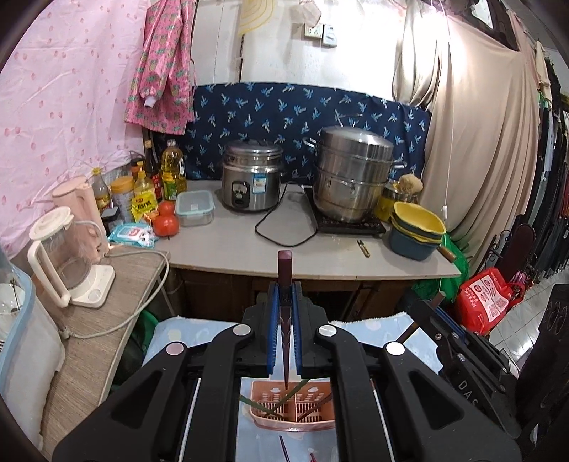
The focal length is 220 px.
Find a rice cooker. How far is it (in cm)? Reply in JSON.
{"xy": [251, 178], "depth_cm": 77.3}
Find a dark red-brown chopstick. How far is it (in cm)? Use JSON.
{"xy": [285, 270], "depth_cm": 11.2}
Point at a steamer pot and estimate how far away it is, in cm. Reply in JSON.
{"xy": [352, 174], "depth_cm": 68.2}
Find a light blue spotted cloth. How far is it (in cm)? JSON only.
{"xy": [199, 334], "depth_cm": 43.1}
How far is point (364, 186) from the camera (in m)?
0.70
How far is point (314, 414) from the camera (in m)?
0.31
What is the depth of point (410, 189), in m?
0.82
